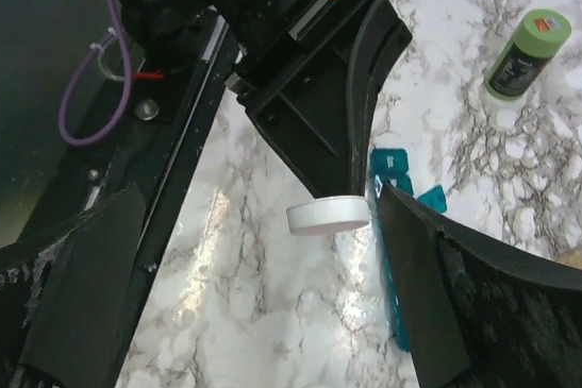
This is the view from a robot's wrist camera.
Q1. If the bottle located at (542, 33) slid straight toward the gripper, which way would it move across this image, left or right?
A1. left

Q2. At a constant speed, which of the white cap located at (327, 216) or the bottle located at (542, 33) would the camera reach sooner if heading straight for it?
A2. the white cap

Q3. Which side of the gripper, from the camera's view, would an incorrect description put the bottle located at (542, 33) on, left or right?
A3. left

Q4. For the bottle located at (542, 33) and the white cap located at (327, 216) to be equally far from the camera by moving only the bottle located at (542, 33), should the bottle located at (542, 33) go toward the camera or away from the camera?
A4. toward the camera

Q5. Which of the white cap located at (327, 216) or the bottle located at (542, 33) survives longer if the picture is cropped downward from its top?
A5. the white cap

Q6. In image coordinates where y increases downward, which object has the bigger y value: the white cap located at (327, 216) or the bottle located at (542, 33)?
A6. the white cap

